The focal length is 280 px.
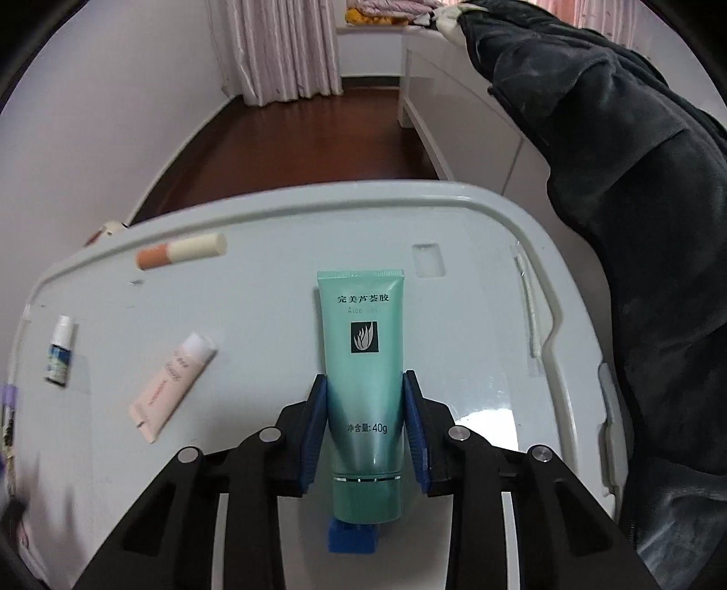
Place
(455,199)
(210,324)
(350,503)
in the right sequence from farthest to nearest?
(455,199) > (210,324) > (350,503)

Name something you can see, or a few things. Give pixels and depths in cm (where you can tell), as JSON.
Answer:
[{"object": "dark jacket", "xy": [636, 227]}, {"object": "pink tube", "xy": [171, 386], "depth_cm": 13.8}, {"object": "green aloe gel tube", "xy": [361, 345], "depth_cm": 11.7}, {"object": "white table", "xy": [477, 318], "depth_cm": 16.7}]

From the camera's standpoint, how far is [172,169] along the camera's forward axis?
0.820m

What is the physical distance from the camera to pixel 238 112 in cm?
123.0

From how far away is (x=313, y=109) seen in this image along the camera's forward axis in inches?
46.42

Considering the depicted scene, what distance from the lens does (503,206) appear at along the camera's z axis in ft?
0.694

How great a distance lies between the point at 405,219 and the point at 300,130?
119.4 centimetres

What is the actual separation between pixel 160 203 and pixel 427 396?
3.675 ft

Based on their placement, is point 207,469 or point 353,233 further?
point 353,233

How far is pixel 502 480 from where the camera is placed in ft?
0.204

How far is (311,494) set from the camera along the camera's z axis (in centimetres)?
12.1

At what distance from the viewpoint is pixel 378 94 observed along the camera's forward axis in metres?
1.275

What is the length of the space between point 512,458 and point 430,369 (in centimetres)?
8.5

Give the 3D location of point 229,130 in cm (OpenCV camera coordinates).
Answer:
(-72.8, -97.8, 111.3)

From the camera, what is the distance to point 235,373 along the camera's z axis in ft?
0.494

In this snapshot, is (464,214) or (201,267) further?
(464,214)

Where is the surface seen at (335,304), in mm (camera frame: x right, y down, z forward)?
(-14, -5, 124)

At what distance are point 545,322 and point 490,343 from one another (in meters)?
0.051
